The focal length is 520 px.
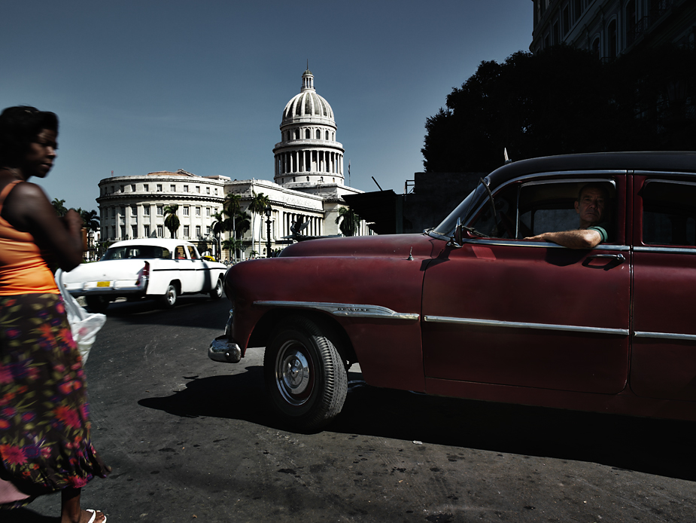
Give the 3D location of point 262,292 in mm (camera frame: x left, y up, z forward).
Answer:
(630, -229, 3809)

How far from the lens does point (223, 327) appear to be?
9.14 meters

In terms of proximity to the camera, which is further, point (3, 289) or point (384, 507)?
point (384, 507)

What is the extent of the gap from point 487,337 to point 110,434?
2705 millimetres

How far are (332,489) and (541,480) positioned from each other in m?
1.16

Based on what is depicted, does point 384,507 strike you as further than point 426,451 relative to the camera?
No

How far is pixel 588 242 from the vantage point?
2.97 metres

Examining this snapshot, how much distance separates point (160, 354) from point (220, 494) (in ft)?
14.0

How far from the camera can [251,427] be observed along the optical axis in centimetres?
379

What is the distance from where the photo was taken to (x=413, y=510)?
257 cm

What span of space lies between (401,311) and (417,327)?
142mm

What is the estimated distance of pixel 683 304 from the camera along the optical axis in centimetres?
280

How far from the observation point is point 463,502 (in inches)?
104

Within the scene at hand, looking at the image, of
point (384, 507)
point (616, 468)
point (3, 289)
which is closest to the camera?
point (3, 289)

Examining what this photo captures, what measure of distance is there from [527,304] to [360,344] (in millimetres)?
1104

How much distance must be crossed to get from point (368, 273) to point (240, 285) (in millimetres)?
1042

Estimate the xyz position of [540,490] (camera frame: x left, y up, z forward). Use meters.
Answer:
(-1.03, -1.22, 2.77)

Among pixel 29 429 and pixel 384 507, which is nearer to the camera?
pixel 29 429

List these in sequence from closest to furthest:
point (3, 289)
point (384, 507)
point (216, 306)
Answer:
point (3, 289), point (384, 507), point (216, 306)

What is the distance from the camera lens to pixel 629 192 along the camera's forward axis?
3.03 meters

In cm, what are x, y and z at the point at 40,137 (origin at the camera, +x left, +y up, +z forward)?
(132, 53, 223)

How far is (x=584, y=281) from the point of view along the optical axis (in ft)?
9.75

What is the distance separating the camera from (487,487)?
9.21ft
